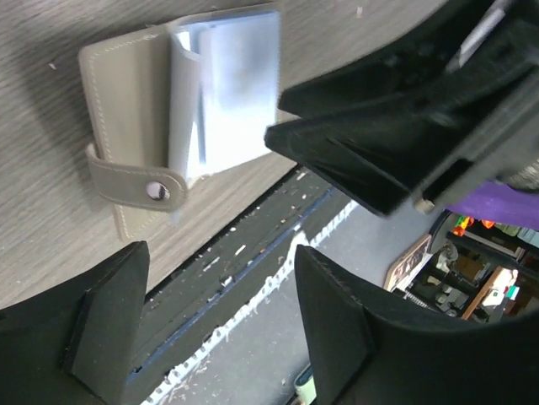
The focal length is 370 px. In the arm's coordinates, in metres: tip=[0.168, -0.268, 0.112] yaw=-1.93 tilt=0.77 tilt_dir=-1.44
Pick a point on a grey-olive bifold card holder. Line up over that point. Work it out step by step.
Grey-olive bifold card holder: at (180, 78)
Where the gripper would land: (110, 169)
Offset right in the image ~ 0.029 m
Offset up in the image ~ 0.054 m
Image right, in the arm's axes = (cos(yaw), sin(yaw)) = (cos(-1.93), sin(-1.93)) = (-0.352, -0.936)
Image up, in the arm's axes = (-sin(yaw), cos(yaw)) = (0.936, -0.352)
Move = offset right * image right + offset up * image up = 0.029 * (-0.352, -0.936) + 0.054 * (0.936, -0.352) = (0.040, -0.046) m
New position = tip + move = (0.168, -0.268) + (0.040, -0.046) = (0.208, -0.314) m
Length of the move = sqrt(0.040**2 + (-0.046)**2) = 0.061 m
Already lined up (within 0.02 m)? 0.061 >= 0.02, so no
